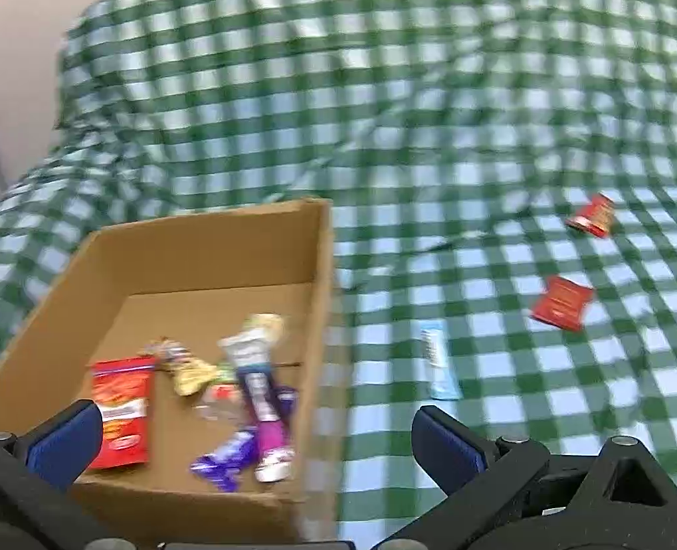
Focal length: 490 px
<question>If I'm looking through this camera, how far away is the point at (238,147)? Give it in cm. Digits only.</question>
<answer>74.9</answer>
<question>What is the true 3D distance from the point at (238,147) to the point at (295,465)? Give it in cm. Digits only.</question>
<answer>59.9</answer>
<question>depth from camera for the point at (295,465)
Give it in cm. Digits only.</question>
<answer>24.9</answer>
<question>Estimate the distance that separates the point at (501,143) and the point at (241,368). Give it in cm. Digits only.</question>
<answer>48.2</answer>
<question>What distance is the point at (501,143) from the camera at? Give it in cm. Digits only.</question>
<answer>65.8</answer>
<question>what depth is the point at (241,368) at
Give it in cm. Digits only.</question>
<answer>40.0</answer>
<question>From this vantage point, how far off is the point at (356,333)? Give it in cm. Digits only.</question>
<answer>51.4</answer>
